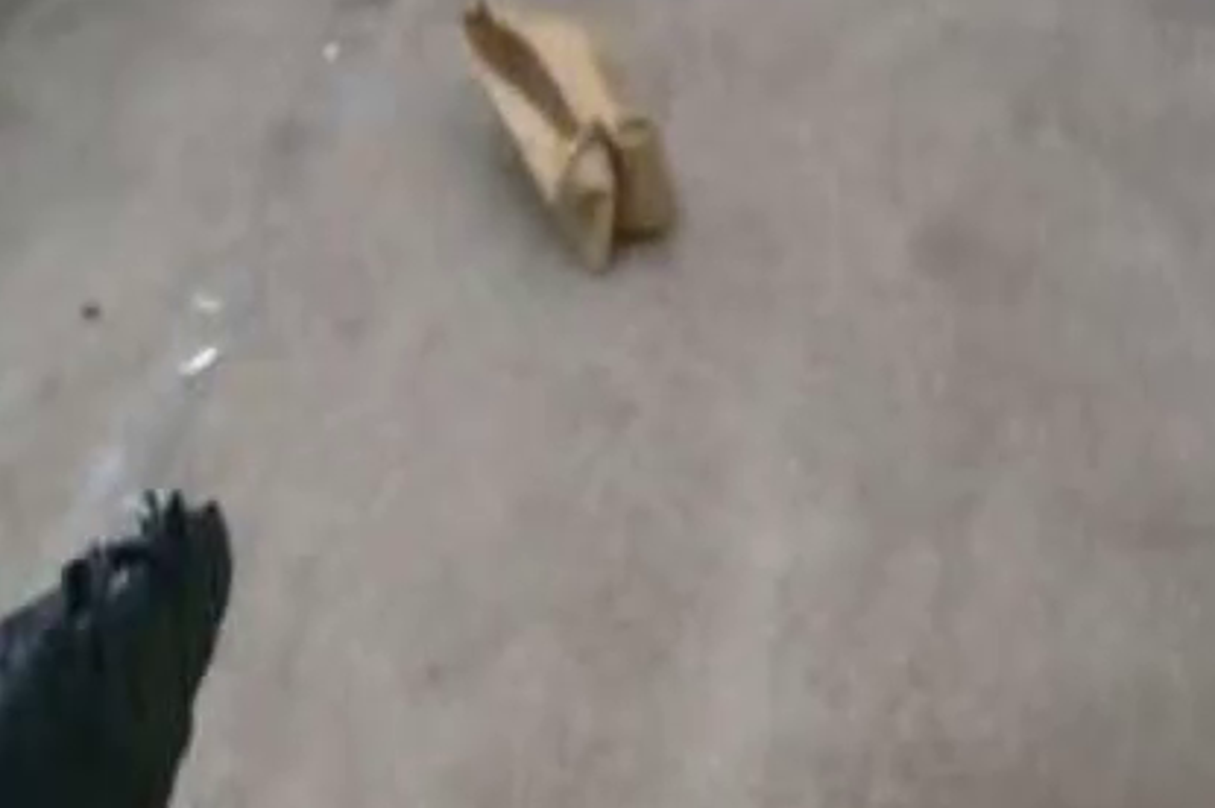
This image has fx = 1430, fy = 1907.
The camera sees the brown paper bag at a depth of 81.2 centimetres.
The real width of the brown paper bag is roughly 6.4 centimetres.
